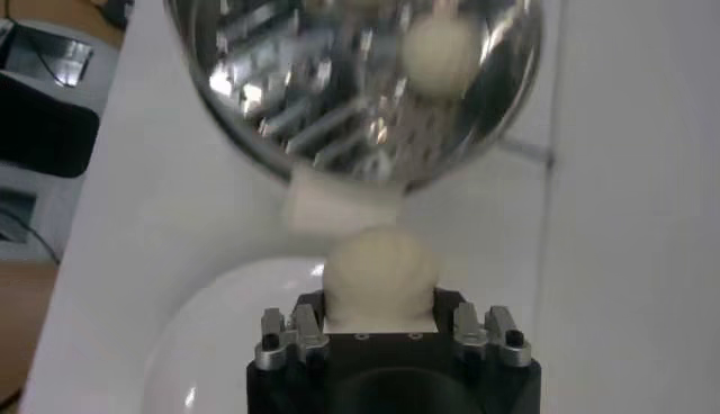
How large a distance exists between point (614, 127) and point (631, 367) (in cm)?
34.6

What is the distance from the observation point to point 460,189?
0.51 meters

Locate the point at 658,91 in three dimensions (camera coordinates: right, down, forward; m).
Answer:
(0.444, -0.183, 0.550)

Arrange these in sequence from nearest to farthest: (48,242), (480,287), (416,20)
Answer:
1. (416,20)
2. (480,287)
3. (48,242)

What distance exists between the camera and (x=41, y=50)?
36.08 inches

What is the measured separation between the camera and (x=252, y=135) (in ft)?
1.01

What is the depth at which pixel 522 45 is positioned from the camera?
31.5 centimetres

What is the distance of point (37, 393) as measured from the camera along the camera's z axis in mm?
381

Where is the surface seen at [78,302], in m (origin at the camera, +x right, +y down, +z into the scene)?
(-0.310, 0.096, 0.399)

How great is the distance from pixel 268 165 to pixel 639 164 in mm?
560

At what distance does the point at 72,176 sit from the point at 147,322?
2.111 ft

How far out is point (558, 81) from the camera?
22.09 inches

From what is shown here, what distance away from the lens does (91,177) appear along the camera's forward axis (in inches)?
16.48

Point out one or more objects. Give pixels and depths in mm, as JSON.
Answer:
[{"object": "steamer", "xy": [338, 101], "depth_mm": 337}]

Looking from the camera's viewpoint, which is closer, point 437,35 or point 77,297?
point 437,35

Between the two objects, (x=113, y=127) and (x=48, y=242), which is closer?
(x=113, y=127)

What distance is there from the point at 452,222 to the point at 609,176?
25.6 centimetres

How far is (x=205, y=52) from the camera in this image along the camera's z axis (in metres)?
0.31
